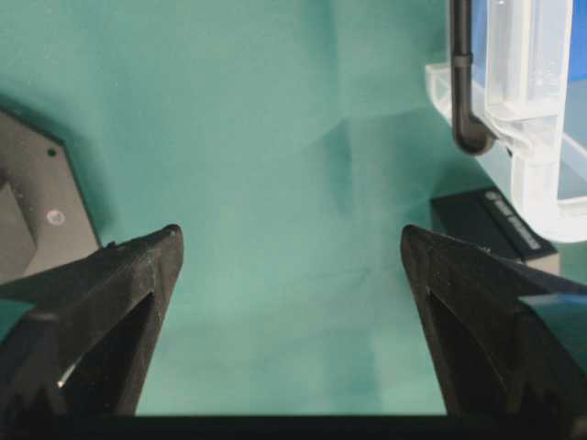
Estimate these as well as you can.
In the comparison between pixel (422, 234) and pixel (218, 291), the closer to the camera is pixel (422, 234).
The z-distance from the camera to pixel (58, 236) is 39.6cm.
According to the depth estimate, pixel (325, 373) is 49.1cm from the camera.
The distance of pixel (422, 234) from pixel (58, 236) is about 31.1cm.
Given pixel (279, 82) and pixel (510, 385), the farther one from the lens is pixel (279, 82).
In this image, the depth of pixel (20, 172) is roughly 37.2cm.
